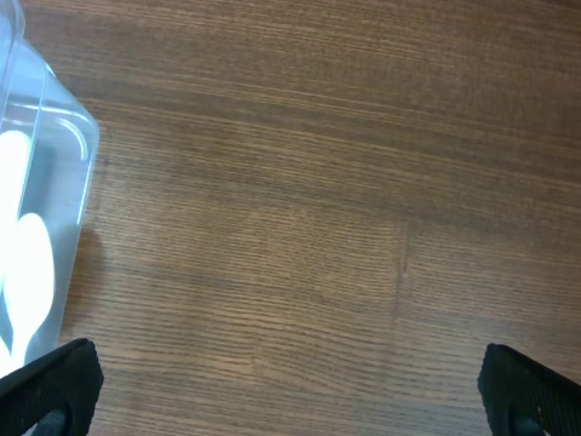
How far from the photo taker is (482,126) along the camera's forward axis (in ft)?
0.80

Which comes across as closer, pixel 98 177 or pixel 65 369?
pixel 65 369

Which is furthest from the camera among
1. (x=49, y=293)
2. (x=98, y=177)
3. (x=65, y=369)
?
(x=98, y=177)

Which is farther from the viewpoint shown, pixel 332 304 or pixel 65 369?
pixel 332 304

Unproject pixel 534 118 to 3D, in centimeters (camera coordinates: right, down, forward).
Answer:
(15.5, -6.3, 24.8)

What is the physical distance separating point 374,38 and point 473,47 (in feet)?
0.21

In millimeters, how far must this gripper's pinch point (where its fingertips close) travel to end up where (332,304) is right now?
133

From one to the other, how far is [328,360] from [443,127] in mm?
156

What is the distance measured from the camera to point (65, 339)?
214 mm

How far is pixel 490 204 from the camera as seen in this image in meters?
0.24

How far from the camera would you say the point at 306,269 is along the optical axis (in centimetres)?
22.7

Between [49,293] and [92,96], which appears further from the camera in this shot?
[92,96]

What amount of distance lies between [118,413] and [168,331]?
0.165 feet

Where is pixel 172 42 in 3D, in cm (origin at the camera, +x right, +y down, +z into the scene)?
(-7.3, -10.8, 24.1)

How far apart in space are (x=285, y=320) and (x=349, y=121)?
12.4cm

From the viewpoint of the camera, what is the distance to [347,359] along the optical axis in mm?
221

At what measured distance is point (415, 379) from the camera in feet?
0.73

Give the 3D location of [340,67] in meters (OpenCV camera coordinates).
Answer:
(0.031, -0.094, 0.245)

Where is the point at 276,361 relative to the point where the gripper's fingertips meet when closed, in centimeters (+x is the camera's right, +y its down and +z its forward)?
(-0.7, 4.5, 12.4)

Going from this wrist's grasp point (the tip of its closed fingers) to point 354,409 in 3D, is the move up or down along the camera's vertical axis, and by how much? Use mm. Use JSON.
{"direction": "down", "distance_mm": 72}

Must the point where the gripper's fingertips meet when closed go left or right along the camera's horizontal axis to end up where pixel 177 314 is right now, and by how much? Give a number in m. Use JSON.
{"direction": "left", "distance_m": 0.063}

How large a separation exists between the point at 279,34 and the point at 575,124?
197mm

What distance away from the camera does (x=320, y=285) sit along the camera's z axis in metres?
0.23

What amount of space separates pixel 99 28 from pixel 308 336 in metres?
0.23

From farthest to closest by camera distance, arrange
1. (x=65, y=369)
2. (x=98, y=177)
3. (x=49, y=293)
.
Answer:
1. (x=98, y=177)
2. (x=49, y=293)
3. (x=65, y=369)

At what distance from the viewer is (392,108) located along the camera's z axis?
0.24 meters

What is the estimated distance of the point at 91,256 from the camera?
0.725 ft
